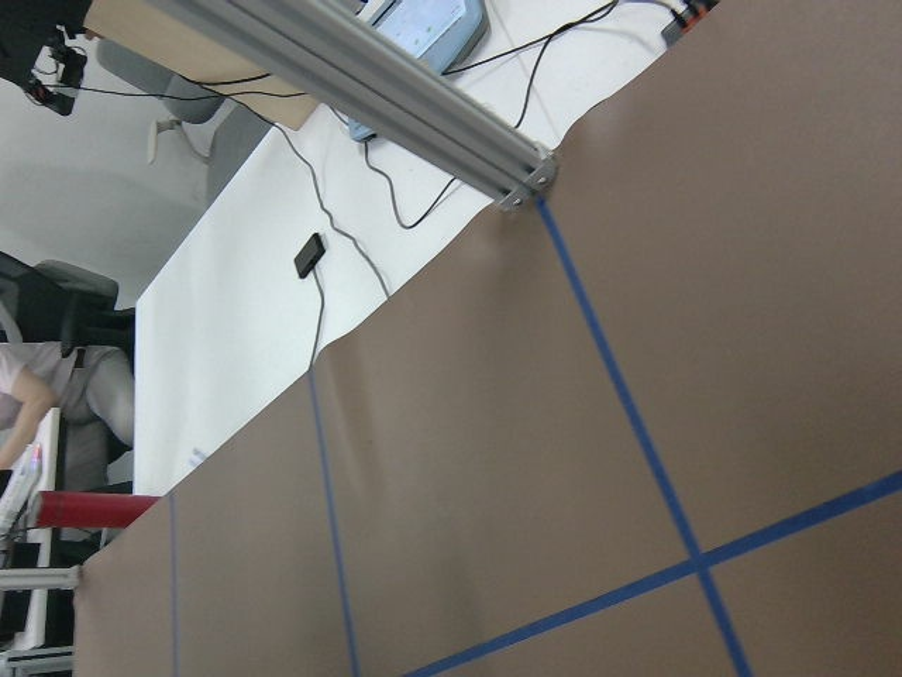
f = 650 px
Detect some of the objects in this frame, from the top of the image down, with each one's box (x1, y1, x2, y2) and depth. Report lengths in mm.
1. aluminum profile beam: [151, 0, 555, 207]; 467 mm
2. red cylinder: [34, 491, 158, 527]; 1172 mm
3. aluminum profile beam: [0, 566, 80, 591]; 1224 mm

